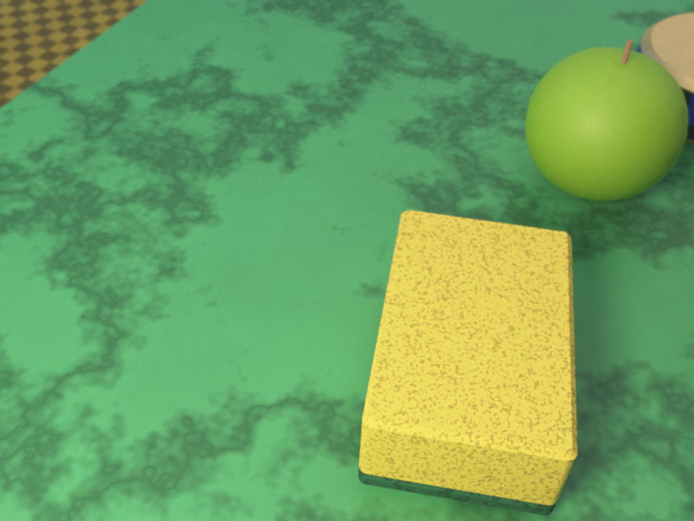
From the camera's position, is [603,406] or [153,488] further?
[603,406]

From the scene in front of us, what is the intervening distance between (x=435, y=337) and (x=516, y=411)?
3.7 cm

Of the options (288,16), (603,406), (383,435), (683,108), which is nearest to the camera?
(383,435)

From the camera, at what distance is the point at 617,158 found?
34.4 centimetres

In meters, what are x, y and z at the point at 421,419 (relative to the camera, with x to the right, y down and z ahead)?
(0.023, 0.049, 0.253)

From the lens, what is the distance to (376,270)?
35.0cm

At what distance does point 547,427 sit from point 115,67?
32.0cm

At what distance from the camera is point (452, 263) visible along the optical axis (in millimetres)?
301

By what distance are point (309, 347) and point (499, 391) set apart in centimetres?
8.7

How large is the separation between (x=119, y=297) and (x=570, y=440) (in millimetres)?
188

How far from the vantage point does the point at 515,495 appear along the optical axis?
0.266m

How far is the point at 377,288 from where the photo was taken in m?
0.343

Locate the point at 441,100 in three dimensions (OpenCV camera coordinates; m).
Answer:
(0.051, -0.087, 0.441)

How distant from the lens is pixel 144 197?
1.241 feet

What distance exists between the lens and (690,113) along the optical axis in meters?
0.405

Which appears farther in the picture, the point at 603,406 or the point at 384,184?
the point at 384,184

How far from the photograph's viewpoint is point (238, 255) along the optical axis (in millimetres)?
354
